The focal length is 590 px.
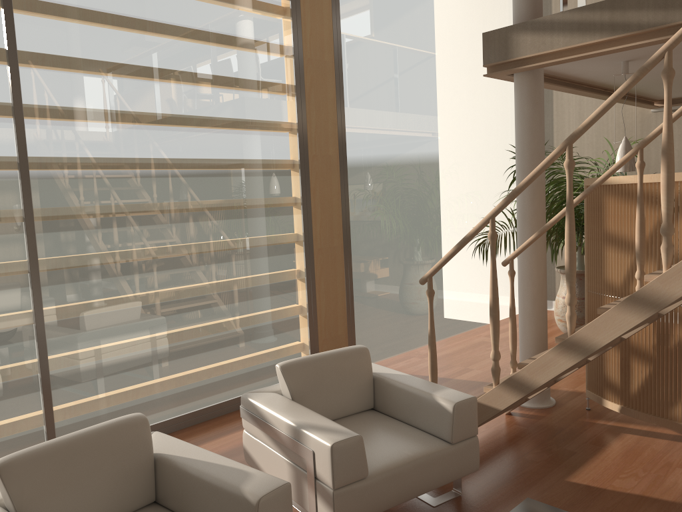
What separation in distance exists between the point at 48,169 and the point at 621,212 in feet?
11.6

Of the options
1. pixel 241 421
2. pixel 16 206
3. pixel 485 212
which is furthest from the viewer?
pixel 485 212

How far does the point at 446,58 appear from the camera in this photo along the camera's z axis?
6315 millimetres

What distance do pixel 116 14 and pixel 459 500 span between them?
357 centimetres

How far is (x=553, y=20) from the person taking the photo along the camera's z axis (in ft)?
12.5

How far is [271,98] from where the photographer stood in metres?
4.69

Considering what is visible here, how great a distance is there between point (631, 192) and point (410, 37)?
3.05 meters

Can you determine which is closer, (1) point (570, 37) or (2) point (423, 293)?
(1) point (570, 37)

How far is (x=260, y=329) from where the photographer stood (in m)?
4.69

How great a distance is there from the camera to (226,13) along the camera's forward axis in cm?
437

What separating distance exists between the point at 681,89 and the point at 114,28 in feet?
16.9

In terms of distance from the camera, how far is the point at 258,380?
470 cm

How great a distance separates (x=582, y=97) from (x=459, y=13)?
1910 millimetres

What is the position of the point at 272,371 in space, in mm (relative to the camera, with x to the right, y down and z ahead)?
(-559, 937, 4791)

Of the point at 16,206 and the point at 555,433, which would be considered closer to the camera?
the point at 16,206

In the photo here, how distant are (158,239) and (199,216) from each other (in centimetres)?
36

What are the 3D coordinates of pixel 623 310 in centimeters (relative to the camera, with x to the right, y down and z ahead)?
(126, 24, 264)

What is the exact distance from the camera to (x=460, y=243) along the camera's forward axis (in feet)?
10.6

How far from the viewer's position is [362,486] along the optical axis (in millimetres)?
2561

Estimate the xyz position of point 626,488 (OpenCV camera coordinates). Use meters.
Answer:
(1.50, 1.22, 3.11)

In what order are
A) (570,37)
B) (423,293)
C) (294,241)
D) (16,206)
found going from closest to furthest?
(16,206)
(570,37)
(294,241)
(423,293)

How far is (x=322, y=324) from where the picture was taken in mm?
5162
